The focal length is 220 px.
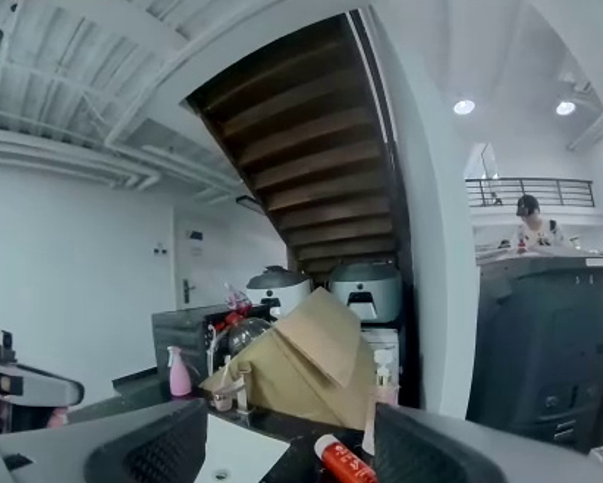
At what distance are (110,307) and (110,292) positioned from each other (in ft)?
0.517

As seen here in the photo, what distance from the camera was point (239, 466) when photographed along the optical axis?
0.327 meters

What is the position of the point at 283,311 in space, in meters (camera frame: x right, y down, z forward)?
(-0.132, 0.531, 1.606)

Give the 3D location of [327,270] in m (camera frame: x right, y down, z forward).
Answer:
(0.349, 0.378, 2.870)

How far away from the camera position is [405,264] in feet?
8.049

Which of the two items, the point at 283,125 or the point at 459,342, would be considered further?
the point at 283,125

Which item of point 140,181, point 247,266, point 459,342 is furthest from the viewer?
point 247,266

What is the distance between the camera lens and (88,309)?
1.579m

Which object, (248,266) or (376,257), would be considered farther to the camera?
(248,266)

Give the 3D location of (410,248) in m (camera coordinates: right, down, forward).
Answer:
(1.258, 0.050, 2.459)

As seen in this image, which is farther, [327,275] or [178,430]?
[327,275]

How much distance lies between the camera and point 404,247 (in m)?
2.472

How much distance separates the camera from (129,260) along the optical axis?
6.956ft

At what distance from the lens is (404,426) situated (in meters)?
0.056

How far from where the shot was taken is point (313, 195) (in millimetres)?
2212

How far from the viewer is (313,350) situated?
0.546m

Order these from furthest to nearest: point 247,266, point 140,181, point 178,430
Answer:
1. point 247,266
2. point 140,181
3. point 178,430

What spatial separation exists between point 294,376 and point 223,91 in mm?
1979

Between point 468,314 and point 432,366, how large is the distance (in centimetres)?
44.1

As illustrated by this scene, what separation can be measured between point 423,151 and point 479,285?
614 millimetres

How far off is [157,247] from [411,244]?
3054 millimetres

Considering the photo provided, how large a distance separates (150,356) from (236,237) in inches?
94.01

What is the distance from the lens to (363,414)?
21.57 inches
